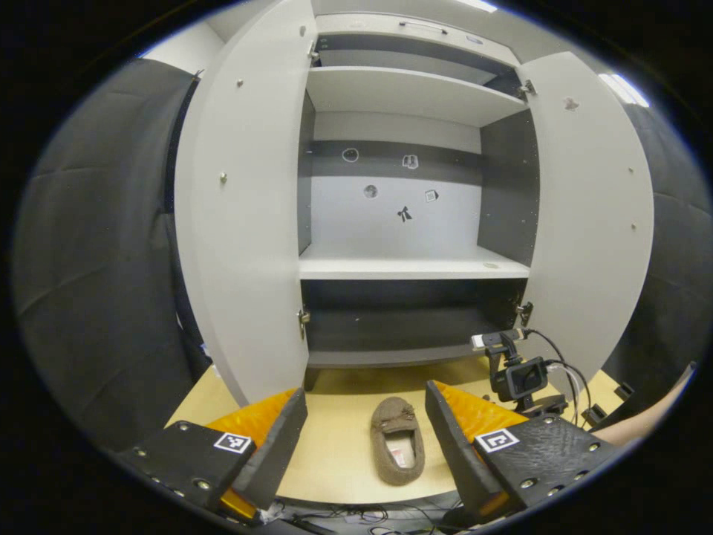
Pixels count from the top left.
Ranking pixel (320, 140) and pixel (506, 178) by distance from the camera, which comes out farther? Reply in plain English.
Seen from the camera, of pixel (320, 140) and pixel (506, 178) the further one is pixel (320, 140).
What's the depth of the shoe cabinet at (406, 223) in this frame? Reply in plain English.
The distance between the lens and the shoe cabinet at (406, 223) is 558 millimetres.
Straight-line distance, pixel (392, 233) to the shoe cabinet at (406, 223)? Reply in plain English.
The segment joining pixel (392, 233) and the shoe cabinet at (406, 223) has a length of 46 millimetres.
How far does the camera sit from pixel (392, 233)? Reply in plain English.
Along the camera's viewing axis, pixel (392, 233) is 563 millimetres out.
